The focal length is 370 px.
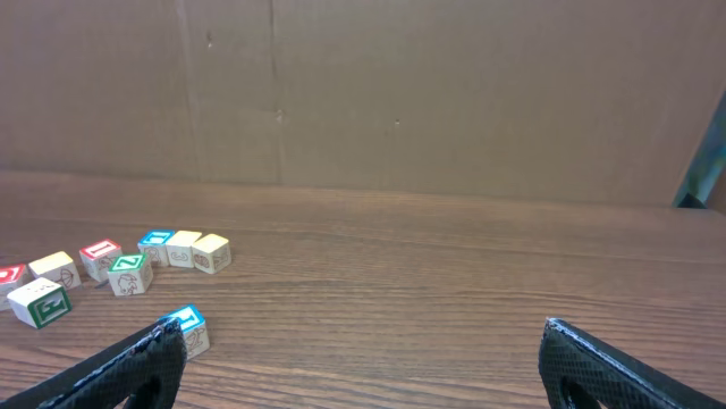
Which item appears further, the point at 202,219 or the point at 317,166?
the point at 317,166

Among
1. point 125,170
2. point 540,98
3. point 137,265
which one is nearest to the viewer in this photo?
point 137,265

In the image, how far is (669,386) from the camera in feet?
0.198

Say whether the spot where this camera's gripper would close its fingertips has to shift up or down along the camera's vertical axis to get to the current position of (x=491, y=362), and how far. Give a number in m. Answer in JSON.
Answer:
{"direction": "down", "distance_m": 0.101}

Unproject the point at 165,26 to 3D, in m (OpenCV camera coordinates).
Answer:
(-0.293, -0.265, 0.550)

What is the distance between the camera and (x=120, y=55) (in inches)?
22.57

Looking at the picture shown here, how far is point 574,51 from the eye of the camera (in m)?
0.520

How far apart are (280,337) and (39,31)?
2.052 feet

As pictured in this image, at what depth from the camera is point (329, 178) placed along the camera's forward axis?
0.634m

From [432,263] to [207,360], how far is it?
26.3cm

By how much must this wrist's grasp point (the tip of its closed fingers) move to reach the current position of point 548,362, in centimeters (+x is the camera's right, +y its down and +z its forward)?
(4.7, 0.5, -0.4)

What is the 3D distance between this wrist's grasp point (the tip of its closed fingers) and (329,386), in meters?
0.222

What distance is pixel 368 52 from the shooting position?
1.785 feet

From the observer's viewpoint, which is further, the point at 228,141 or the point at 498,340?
the point at 228,141

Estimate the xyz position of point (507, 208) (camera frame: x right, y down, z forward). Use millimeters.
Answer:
(236, 9, 585)

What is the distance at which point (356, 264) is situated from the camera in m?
0.436

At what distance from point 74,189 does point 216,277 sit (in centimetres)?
38.8

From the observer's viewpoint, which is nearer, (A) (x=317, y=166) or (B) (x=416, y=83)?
(B) (x=416, y=83)

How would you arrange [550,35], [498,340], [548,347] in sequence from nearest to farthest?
[548,347] → [498,340] → [550,35]

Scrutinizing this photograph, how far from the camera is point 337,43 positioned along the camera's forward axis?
1.779ft

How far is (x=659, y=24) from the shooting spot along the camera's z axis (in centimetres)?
49.6

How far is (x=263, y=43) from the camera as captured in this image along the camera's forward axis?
55.0cm

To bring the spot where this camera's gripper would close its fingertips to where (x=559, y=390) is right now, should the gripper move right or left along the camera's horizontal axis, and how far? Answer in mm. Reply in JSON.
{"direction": "right", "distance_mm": 47}

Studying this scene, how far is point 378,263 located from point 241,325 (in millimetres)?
170

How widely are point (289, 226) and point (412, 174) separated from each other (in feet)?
0.754

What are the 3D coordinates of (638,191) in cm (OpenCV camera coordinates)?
(46.1, -1.9, 60.4)

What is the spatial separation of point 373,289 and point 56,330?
299 millimetres
